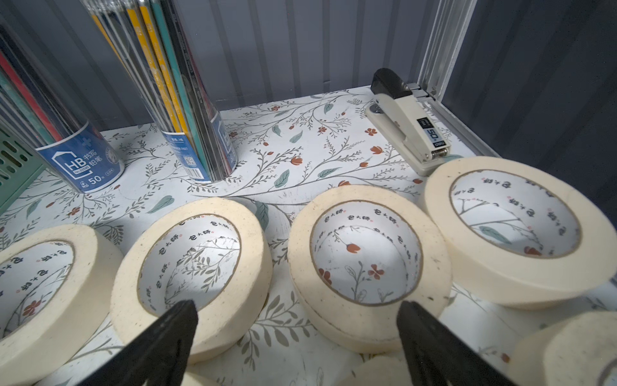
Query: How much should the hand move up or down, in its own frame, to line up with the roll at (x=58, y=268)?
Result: Down: 7.8 centimeters.
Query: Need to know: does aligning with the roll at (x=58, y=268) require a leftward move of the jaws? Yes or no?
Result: Yes.
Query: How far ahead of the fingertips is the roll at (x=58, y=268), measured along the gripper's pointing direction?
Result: 9.9 centimeters.
